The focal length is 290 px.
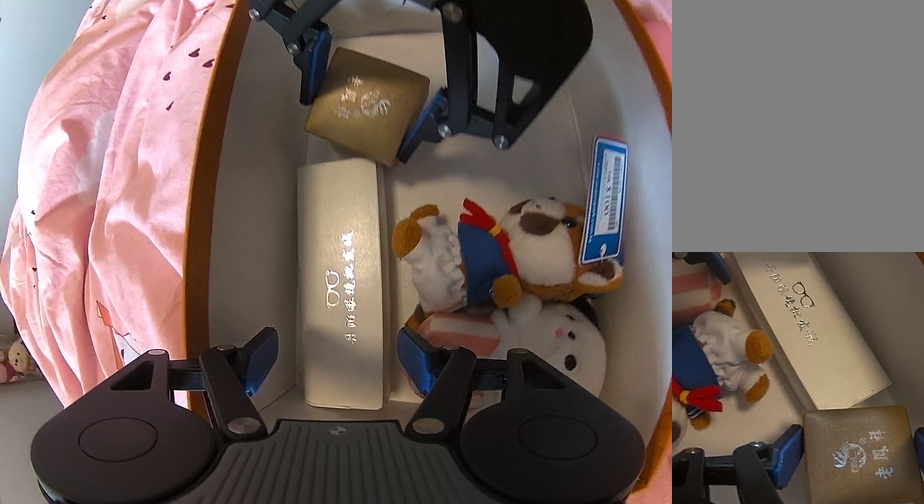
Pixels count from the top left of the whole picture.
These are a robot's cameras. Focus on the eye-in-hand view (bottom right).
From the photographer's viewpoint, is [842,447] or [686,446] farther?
[686,446]

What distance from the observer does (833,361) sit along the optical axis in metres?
0.184

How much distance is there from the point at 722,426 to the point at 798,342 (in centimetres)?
7.5

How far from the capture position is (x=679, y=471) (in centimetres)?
8.4

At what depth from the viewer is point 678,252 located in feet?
0.414

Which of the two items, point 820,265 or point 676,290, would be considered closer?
point 676,290

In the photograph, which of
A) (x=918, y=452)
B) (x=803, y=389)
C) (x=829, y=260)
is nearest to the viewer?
(x=918, y=452)

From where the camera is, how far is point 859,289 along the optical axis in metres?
0.186

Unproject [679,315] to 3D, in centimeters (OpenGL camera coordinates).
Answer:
(-7.3, 3.6, -16.5)

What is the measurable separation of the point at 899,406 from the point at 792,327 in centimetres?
8.5

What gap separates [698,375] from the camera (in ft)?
0.501

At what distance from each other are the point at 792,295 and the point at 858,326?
0.052 m

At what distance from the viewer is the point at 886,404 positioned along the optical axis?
200 mm

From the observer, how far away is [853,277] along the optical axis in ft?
0.613

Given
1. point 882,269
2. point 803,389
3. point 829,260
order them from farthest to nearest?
1. point 829,260
2. point 803,389
3. point 882,269

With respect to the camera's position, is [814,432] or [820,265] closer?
[814,432]

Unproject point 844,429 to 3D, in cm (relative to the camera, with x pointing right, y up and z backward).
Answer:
(2.1, -2.4, -13.7)

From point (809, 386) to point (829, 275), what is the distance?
0.301ft

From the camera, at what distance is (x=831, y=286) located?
0.672 ft

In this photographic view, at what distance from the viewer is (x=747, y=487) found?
0.074 meters

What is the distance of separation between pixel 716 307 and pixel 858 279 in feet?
0.314

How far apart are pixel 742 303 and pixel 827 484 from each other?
0.472 ft

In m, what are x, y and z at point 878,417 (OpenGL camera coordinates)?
(0.038, -0.020, -0.138)
